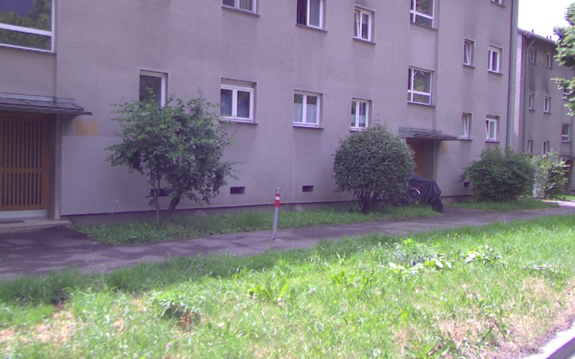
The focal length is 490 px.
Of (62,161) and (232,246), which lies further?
(62,161)

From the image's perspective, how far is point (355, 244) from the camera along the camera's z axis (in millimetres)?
7461

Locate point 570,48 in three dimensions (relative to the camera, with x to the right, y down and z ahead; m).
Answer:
(12.75, -5.74, 24.00)

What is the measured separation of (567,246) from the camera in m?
8.49

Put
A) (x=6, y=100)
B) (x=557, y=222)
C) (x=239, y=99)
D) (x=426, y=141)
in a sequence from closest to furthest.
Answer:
(x=6, y=100)
(x=557, y=222)
(x=239, y=99)
(x=426, y=141)

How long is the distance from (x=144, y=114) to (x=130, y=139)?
150 cm

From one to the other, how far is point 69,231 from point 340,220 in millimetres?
5997

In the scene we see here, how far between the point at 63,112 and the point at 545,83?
31259 mm

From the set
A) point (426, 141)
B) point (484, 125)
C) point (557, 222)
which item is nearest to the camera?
point (557, 222)

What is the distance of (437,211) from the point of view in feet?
47.3

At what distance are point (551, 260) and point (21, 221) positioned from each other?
9.10 m

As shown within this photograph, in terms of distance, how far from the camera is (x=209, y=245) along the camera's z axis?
779 centimetres

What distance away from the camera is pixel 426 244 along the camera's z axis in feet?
25.1

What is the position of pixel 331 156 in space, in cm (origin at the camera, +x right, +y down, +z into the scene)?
(125, -66, 1487)

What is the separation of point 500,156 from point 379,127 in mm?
7043

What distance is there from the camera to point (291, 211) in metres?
12.5

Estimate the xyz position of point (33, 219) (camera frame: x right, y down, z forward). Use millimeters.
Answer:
(-5269, 795, 9592)

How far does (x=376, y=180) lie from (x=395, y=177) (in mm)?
519

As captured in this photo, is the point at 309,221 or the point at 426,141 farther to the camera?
the point at 426,141

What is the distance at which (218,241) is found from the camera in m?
8.11

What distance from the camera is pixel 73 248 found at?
721 centimetres

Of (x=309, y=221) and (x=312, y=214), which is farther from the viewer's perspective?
(x=312, y=214)

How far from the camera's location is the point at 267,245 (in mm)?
8010
